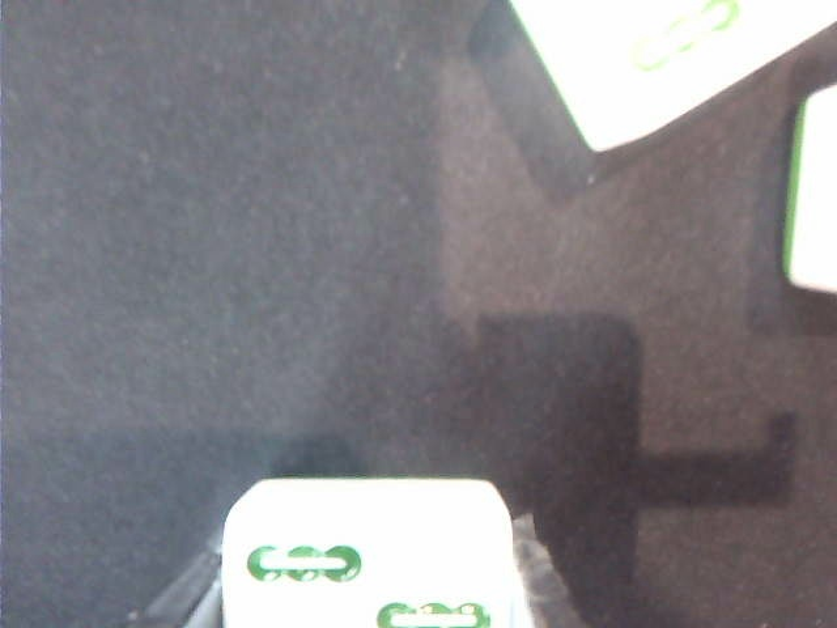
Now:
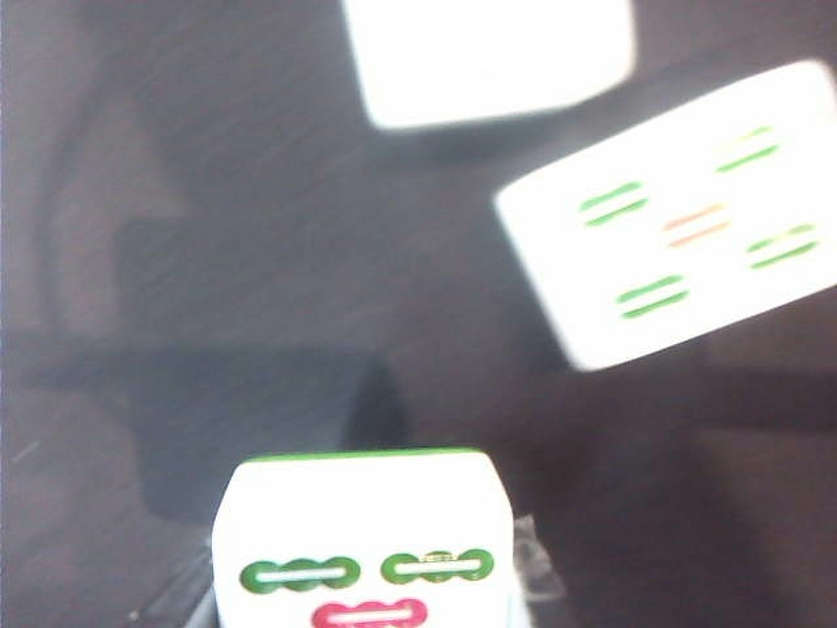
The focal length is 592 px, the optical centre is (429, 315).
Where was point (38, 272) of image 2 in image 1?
out of view
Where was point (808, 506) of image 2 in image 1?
out of view
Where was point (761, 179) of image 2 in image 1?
out of view
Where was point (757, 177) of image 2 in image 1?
out of view
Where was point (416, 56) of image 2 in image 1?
out of view
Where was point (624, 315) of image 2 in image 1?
[673, 53]
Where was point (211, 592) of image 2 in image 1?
on the gripper
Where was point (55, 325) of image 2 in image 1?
out of view
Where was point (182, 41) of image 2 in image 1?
out of view
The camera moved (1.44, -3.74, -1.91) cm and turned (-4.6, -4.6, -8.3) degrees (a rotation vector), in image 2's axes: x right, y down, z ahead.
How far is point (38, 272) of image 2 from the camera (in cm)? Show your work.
Match in image 1: out of view, so can't triangulate
Estimated depth ~ 12.6 cm
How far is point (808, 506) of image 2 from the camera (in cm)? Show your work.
Match in image 1: out of view, so can't triangulate
Estimated depth ~ 12.5 cm
